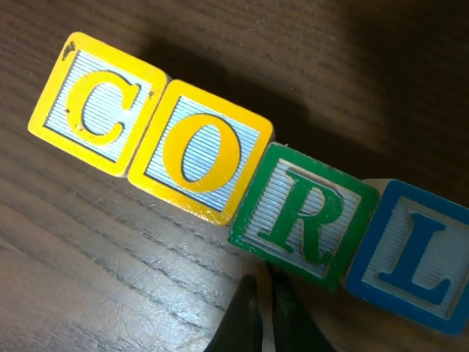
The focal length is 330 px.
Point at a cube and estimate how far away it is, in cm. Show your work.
Pixel: (425, 256)
Edge pixels: (393, 310), (439, 197)
Apparent size = √((439 − 393)² + (310 − 197)²) = 122 px
Actual size ≈ 2.9 cm
Depth = focal length × actual size / apparent size = 330 × 2.9 / 122 = 7.8 cm
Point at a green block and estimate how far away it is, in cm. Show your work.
Pixel: (307, 207)
Edge pixels: (247, 189), (359, 241)
Apparent size = √((359 − 247)² + (241 − 189)²) = 123 px
Actual size ≈ 3.0 cm
Depth = focal length × actual size / apparent size = 330 × 3.0 / 123 = 8.0 cm
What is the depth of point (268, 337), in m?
0.09
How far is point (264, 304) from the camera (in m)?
0.09
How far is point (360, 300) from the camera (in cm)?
10.8
